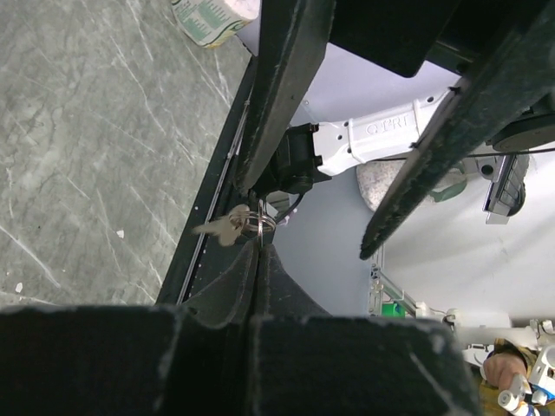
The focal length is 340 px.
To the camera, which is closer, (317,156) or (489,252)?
(317,156)

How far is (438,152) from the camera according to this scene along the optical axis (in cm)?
9.5

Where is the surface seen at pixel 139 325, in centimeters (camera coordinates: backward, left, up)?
(-3.3, 1.4, -1.1)

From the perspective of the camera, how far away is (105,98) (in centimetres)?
39.7

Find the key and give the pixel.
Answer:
(224, 228)

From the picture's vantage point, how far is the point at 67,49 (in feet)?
1.22

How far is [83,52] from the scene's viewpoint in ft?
1.27

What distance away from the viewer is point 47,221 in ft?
1.07

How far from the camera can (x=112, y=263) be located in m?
0.37

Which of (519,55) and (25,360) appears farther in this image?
(519,55)

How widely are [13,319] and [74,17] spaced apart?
46.8 centimetres

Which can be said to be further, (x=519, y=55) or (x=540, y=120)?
(x=540, y=120)

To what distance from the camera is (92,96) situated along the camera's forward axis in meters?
0.39

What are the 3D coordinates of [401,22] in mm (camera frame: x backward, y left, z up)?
(-122, -45, 68)

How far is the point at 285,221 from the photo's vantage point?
2.020ft

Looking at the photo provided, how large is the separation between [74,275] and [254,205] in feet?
0.92

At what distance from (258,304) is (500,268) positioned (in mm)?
1678

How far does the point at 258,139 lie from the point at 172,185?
1.188 feet
